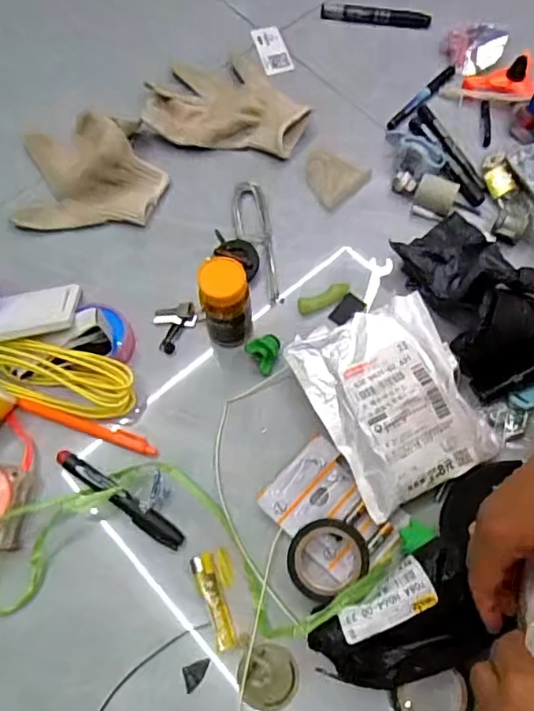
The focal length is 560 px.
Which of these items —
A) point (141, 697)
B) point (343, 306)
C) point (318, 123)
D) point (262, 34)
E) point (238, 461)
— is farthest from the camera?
point (262, 34)

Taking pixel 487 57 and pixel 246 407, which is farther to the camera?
pixel 487 57

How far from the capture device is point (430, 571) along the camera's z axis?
406 millimetres

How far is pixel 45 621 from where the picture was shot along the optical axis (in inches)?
17.50

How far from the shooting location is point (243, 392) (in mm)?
530

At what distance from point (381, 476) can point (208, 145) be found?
1.395 ft

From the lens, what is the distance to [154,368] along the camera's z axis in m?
0.55

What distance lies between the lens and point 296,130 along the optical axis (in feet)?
2.13

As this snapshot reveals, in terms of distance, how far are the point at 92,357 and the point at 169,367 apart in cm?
7.2

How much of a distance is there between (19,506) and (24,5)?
2.268 ft

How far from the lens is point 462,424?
0.47m

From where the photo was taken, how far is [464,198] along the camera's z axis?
0.61 metres

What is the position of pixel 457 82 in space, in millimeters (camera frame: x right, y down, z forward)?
(230, -325, 685)

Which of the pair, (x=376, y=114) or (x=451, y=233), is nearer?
(x=451, y=233)

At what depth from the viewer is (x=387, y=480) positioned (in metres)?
0.46

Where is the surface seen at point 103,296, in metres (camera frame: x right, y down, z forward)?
(-0.167, -0.058, 0.588)

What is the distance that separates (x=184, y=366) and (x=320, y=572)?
0.23m

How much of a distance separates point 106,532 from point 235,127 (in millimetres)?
453

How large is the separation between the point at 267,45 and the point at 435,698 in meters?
0.74

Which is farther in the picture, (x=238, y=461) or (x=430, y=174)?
(x=430, y=174)

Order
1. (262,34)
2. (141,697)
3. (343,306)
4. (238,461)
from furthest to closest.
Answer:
(262,34) → (343,306) → (238,461) → (141,697)

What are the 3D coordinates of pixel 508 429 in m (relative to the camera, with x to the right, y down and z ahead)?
(0.226, 0.070, 0.505)

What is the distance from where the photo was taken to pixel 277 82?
70.7 centimetres
